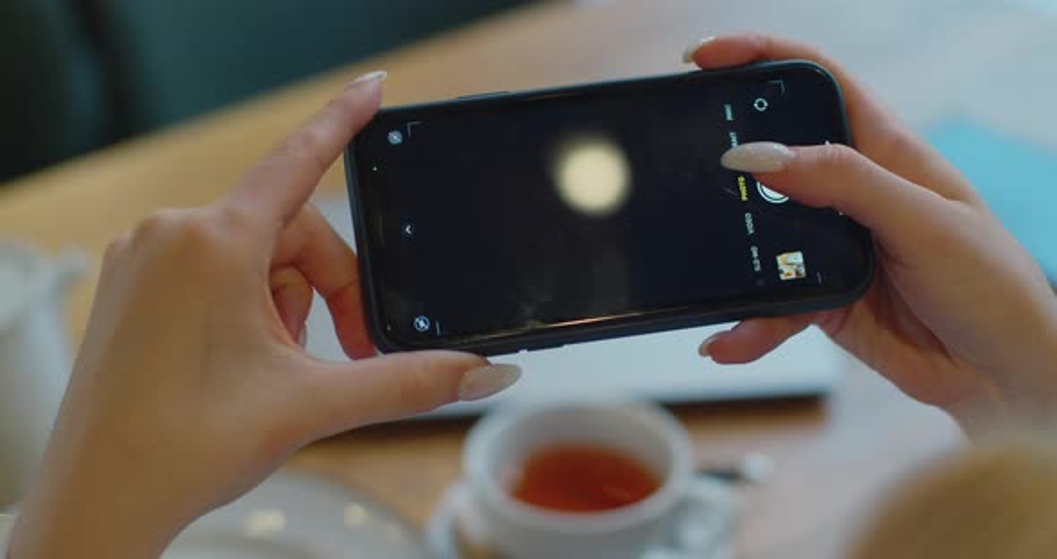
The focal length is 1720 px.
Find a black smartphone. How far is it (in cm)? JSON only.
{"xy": [593, 212], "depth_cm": 50.5}
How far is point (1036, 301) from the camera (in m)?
0.49
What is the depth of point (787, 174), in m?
0.48
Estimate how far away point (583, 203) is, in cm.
50.5
